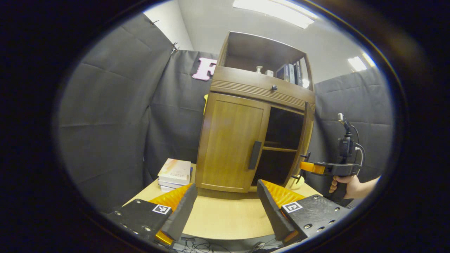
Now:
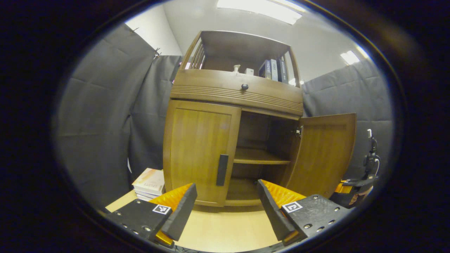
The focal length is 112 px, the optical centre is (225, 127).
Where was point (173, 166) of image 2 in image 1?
[209, 152]
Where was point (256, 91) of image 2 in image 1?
[281, 91]
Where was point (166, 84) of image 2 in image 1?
[186, 78]
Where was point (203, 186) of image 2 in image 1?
[233, 172]
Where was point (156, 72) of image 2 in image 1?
[176, 66]
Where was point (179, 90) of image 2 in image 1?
[218, 85]
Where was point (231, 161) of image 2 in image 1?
[261, 148]
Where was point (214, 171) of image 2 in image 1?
[246, 156]
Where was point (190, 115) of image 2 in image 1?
[230, 107]
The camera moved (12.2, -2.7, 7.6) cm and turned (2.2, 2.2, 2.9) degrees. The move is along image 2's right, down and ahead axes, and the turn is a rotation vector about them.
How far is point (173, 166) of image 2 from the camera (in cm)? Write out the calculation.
Same point in image 1: (209, 152)
Lens distortion: too large to triangulate
Depth ≈ 37.6 cm
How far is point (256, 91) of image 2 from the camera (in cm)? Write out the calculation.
Same point in image 1: (281, 91)
Lens distortion: too large to triangulate
Depth ≈ 41.1 cm
